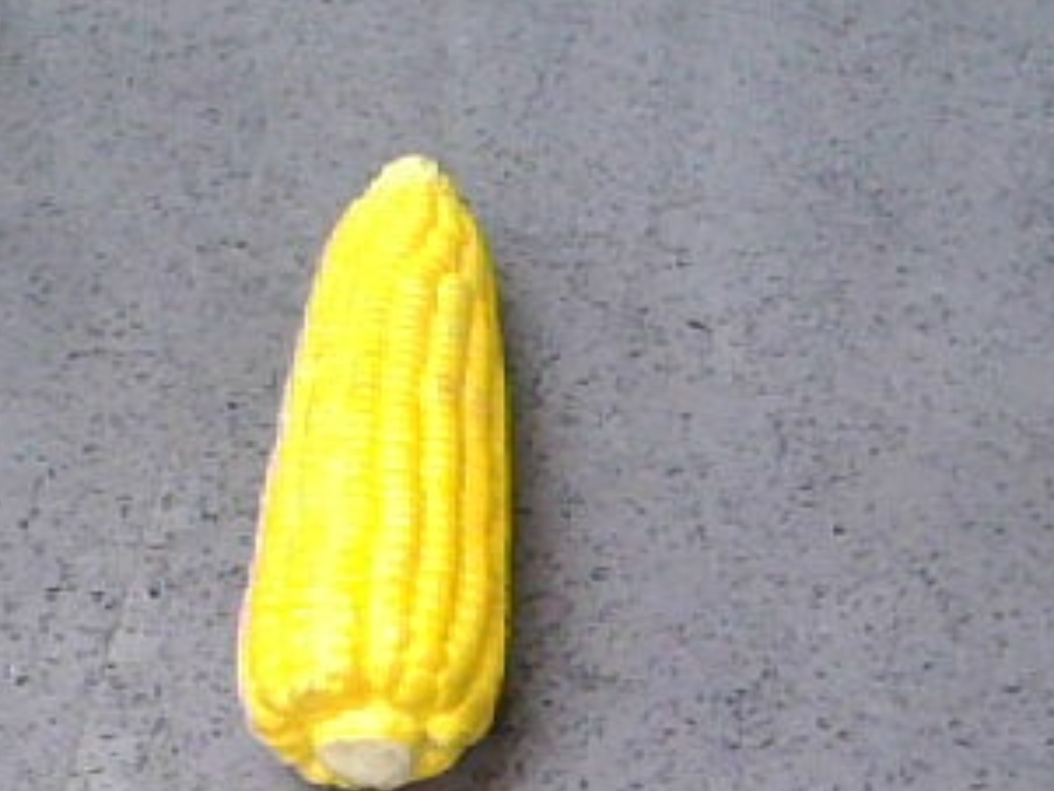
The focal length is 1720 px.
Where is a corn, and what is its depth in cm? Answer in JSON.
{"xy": [372, 624], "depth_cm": 31.3}
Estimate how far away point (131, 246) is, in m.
0.46
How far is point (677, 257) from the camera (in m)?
0.45
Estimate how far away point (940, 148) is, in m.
0.48
